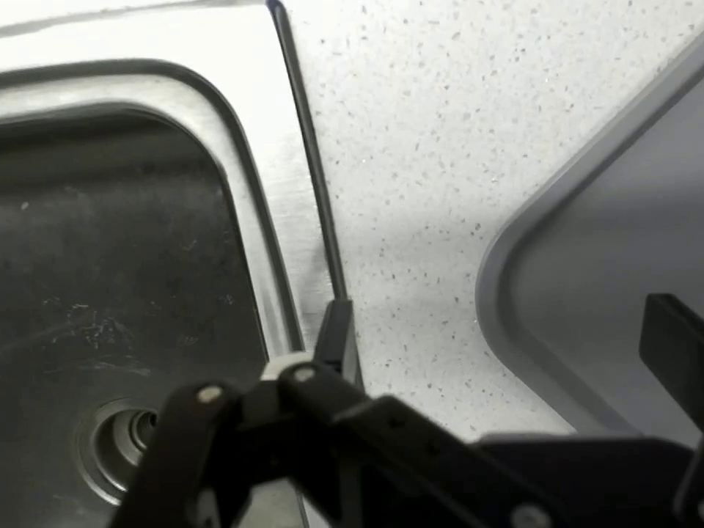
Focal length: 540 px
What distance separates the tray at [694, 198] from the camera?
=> 25.5 cm
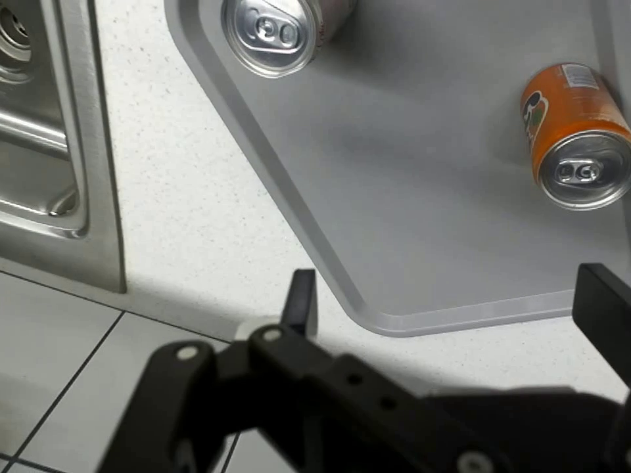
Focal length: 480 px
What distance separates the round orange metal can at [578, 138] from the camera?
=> 25.4 cm
